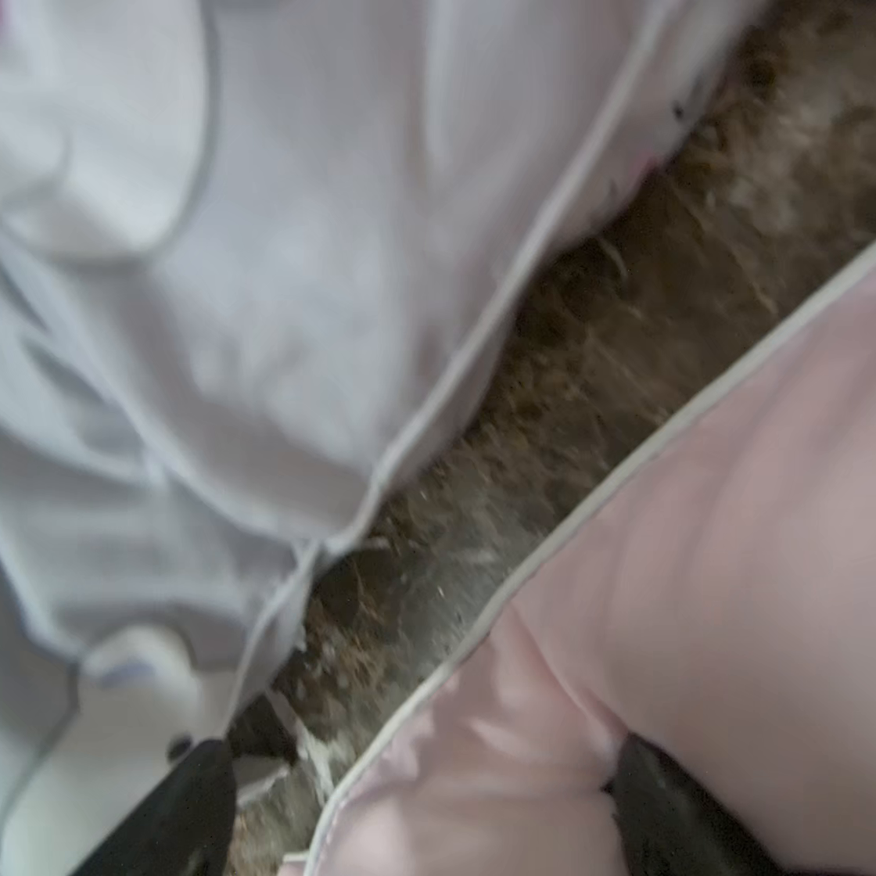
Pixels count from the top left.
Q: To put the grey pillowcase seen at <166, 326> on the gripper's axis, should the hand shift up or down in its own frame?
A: Up.
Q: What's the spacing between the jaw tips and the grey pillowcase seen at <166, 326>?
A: 0.08m.
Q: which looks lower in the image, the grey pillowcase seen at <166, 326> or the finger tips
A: The finger tips.
